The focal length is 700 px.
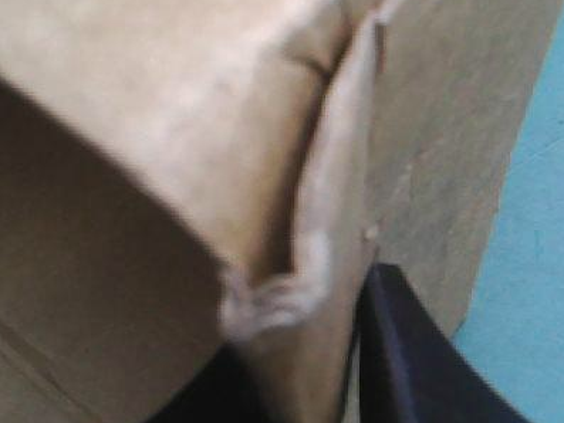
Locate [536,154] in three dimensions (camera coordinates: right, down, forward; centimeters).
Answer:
(9.8, -2.2, 26.5)

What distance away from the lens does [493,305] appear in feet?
0.787

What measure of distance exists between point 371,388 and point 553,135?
0.201 metres

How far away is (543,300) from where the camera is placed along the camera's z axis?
0.783 ft

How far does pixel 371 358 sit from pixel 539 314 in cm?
15.8

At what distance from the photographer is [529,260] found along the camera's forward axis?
24.6cm

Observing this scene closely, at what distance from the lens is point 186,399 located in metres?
0.081

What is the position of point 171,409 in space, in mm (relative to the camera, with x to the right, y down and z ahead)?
(-12, 21, 80)

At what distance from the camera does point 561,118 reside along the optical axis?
27.1 centimetres

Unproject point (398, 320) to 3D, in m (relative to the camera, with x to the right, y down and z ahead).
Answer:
(0.016, 0.015, 0.098)

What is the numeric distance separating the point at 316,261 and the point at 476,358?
17.7 cm

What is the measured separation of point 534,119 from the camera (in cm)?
27.2

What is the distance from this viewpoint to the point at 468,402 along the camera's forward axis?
0.261 feet

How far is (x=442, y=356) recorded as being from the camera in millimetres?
89

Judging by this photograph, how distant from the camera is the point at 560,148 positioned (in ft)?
0.868
